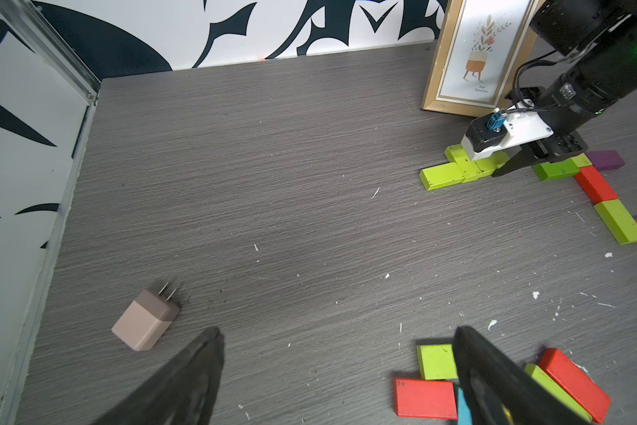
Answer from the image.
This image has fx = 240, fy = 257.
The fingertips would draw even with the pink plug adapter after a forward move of 4.4 in.
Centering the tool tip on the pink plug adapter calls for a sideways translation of 7.8 in left.
